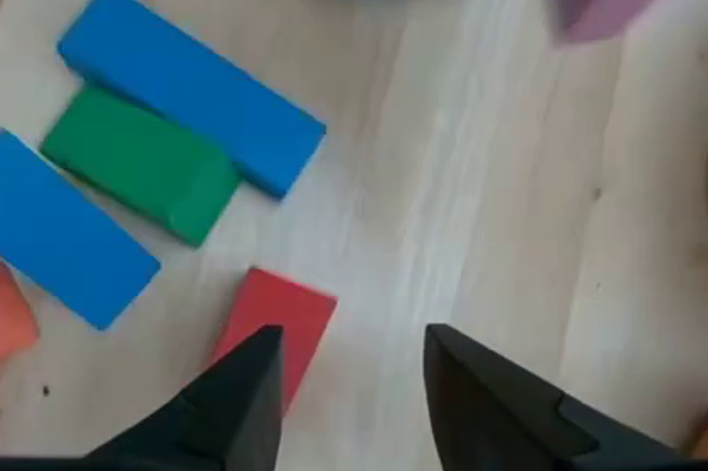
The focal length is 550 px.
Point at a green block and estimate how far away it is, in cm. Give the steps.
Location: (140, 160)
Opposite edges: (64, 113), (222, 206)
Span in pixels = √((222 - 64)² + (206 - 113)²) = 183 px
True span ≈ 6.2 cm
Distance = focal length · true span / span in pixels = 550 · 6.2 / 183 = 18.6 cm
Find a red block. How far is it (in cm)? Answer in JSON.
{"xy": [285, 305], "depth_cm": 16.9}
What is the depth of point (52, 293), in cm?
17.1
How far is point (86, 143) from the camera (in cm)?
17.9
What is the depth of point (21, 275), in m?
0.179
